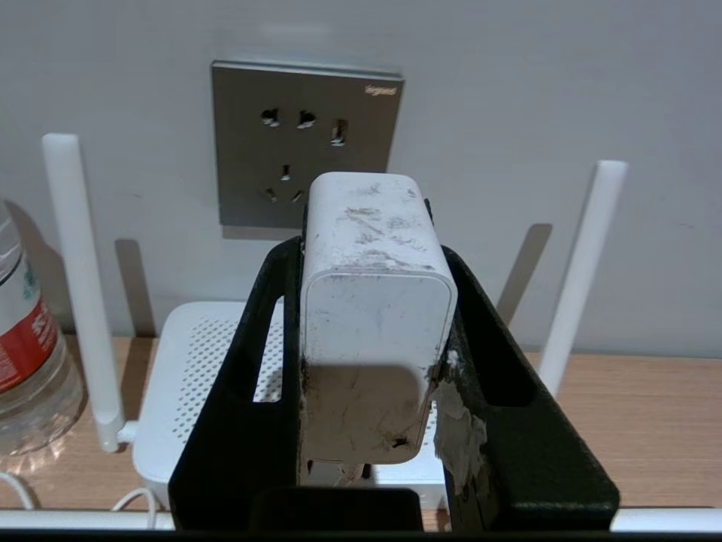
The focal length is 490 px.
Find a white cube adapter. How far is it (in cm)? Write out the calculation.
Position in the image: (374, 300)
Opposite edges: (300, 314), (451, 324)
Size in the image = √((451 - 300)² + (324 - 314)²) = 151 px
Real size ≈ 3.1 cm
Depth = focal length × real size / size in the image = 490 × 3.1 / 151 = 10.1 cm
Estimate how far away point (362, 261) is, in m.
0.098
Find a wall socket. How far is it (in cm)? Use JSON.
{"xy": [304, 144], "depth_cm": 23.9}
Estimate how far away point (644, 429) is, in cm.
32.6
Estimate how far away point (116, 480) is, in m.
0.267
